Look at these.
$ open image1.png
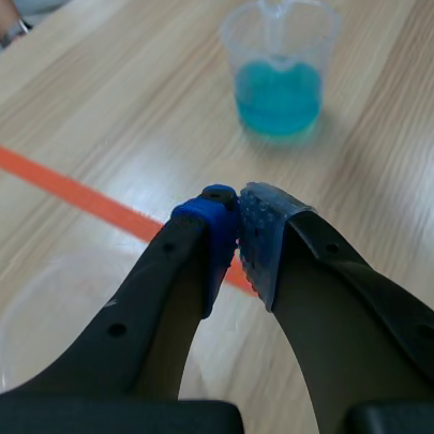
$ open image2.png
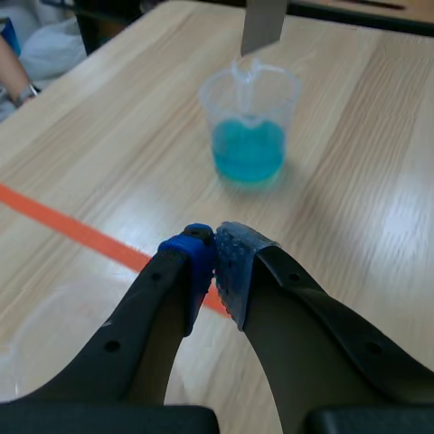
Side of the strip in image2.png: left.
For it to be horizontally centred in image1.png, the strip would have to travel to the right.
